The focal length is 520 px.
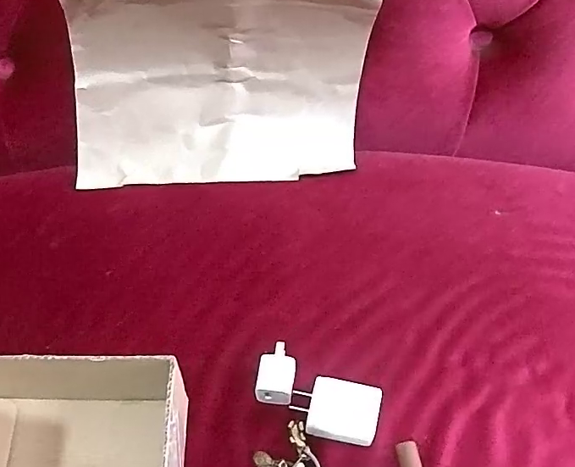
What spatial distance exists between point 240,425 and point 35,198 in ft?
1.18

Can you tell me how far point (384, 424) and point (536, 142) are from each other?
422mm

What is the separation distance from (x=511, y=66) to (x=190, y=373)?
48.0 cm

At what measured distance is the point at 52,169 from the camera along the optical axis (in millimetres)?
592

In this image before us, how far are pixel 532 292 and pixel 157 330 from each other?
35.0cm

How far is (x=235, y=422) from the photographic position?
0.38 m

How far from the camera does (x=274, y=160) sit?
0.56m

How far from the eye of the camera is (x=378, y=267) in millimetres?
477

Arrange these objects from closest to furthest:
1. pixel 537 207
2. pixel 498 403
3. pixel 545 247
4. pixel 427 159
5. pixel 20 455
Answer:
pixel 20 455
pixel 498 403
pixel 545 247
pixel 537 207
pixel 427 159

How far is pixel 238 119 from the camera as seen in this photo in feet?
1.84

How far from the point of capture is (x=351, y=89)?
560 mm

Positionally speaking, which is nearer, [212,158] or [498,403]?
[498,403]

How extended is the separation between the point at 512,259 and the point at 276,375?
0.27m

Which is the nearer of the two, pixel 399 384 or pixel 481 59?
pixel 399 384

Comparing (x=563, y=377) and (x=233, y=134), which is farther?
(x=233, y=134)

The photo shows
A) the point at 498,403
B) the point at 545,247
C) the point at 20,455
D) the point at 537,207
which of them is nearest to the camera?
the point at 20,455

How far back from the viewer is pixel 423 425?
0.38m

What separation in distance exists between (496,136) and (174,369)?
1.547 feet

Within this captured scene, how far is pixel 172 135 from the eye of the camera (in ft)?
1.83

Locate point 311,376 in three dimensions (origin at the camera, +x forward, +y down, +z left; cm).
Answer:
(40.2, 11.3, -1.9)

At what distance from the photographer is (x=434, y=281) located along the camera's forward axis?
1.536 ft

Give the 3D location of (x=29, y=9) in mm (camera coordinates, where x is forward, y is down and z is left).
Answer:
(486, -262, 277)

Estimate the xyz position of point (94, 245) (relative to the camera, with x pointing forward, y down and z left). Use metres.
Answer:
(0.496, 0.004, 0.191)
